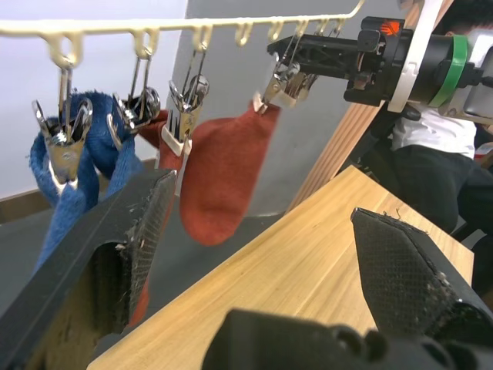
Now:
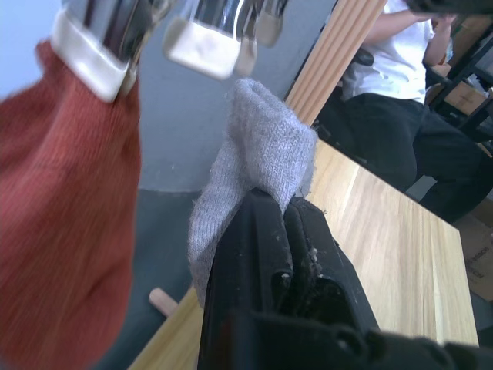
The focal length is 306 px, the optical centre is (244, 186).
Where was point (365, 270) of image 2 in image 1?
hidden
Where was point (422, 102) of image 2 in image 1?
[471, 158]
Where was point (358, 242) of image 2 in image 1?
hidden
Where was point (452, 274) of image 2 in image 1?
hidden
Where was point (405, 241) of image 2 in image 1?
hidden
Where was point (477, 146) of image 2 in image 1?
out of view
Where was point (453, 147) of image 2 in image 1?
out of view
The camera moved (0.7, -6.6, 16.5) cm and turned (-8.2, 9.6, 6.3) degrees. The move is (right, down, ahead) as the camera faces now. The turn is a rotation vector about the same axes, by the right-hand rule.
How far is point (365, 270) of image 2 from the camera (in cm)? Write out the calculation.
Match in image 1: hidden, so can't triangulate
Depth by eye: about 32.6 cm
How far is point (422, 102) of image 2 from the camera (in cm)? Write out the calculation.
Match in image 1: (471, 158)
Lens distortion: too large to triangulate
Depth by eye: about 96.8 cm
